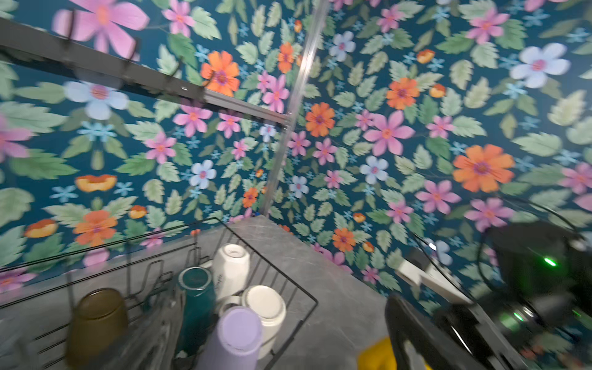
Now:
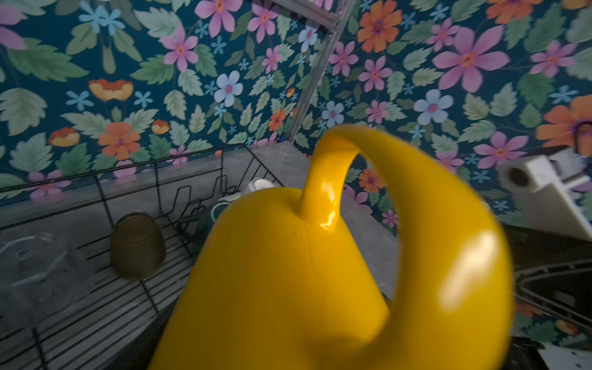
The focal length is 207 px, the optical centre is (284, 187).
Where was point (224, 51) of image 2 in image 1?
[198, 146]
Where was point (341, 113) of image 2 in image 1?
[305, 184]
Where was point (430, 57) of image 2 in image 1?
[361, 135]
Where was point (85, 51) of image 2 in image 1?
[78, 155]
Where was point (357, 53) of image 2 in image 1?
[308, 138]
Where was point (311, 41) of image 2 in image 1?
[271, 133]
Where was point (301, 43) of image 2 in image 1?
[262, 135]
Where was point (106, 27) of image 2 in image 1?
[100, 136]
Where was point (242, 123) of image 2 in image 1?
[217, 202]
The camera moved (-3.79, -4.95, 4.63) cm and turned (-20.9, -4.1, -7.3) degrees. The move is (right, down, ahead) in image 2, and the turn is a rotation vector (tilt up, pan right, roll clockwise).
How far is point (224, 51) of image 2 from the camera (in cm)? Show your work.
Match in image 1: (198, 146)
Lens distortion: small, but non-square pixels can throw off triangulation
Depth by eye ≈ 47.2 cm
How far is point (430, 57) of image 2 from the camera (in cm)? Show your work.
Match in image 1: (361, 135)
Lens distortion: small, but non-square pixels can throw off triangulation
Depth by eye ≈ 55.0 cm
